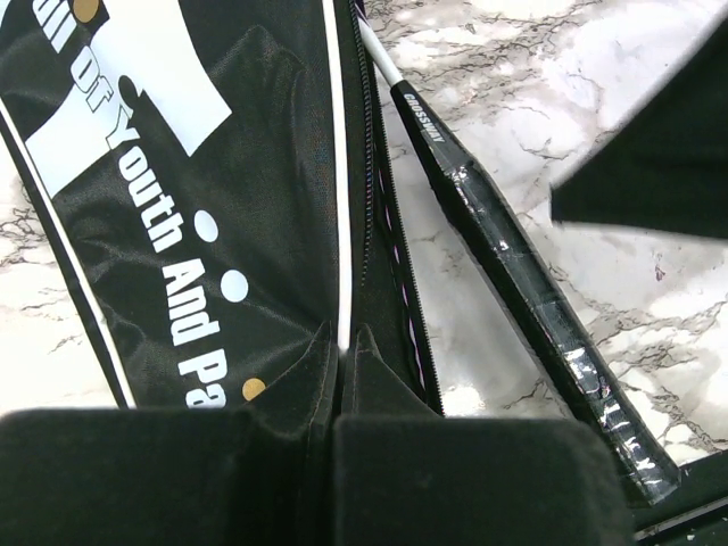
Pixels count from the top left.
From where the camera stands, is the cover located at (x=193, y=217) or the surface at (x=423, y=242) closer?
the cover located at (x=193, y=217)

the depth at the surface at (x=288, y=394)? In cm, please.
around 8.8 centimeters

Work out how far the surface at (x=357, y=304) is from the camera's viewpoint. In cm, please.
around 13.1 centimeters

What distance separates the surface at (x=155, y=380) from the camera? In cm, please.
around 19.3 centimeters

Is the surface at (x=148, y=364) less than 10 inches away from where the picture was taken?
yes

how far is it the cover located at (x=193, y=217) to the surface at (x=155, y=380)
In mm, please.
around 73 millimeters

